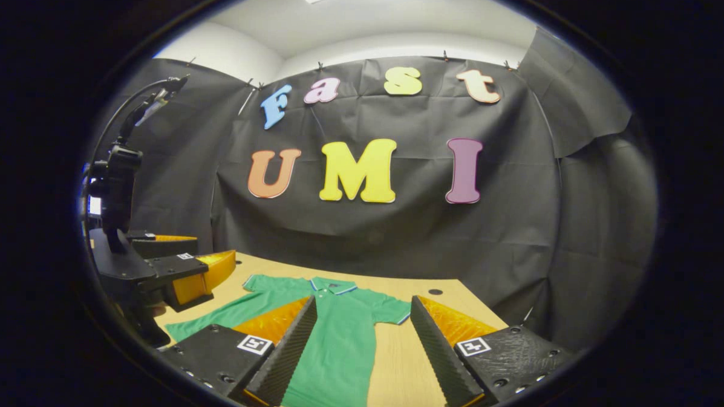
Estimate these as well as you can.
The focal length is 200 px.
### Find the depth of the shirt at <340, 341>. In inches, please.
13.1 inches.

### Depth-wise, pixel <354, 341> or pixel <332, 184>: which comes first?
Pixel <354, 341>.

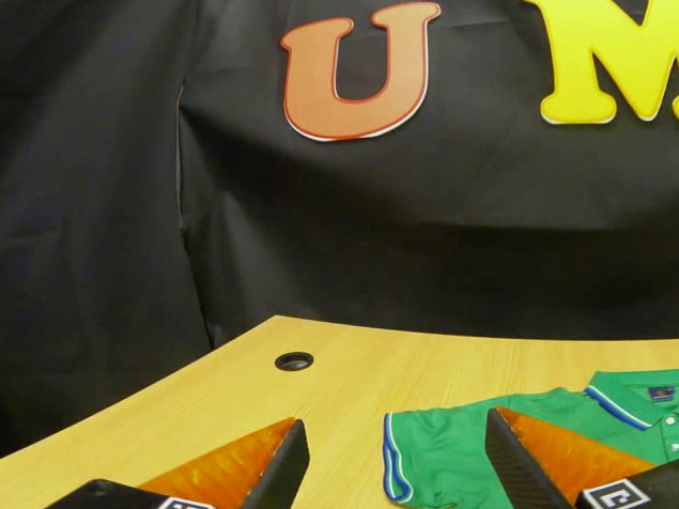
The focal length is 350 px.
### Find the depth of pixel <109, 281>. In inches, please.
25.5 inches.

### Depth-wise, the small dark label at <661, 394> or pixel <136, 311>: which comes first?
The small dark label at <661, 394>.

